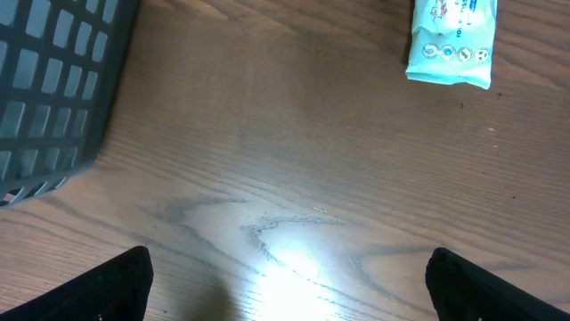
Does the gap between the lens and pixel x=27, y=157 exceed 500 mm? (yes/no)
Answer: no
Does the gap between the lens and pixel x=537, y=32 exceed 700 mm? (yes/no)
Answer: no
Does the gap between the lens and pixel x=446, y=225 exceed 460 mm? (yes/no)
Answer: no
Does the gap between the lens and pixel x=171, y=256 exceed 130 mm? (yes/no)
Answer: yes
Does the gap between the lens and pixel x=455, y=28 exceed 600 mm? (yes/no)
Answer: no
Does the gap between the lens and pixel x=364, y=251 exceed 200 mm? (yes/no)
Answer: yes
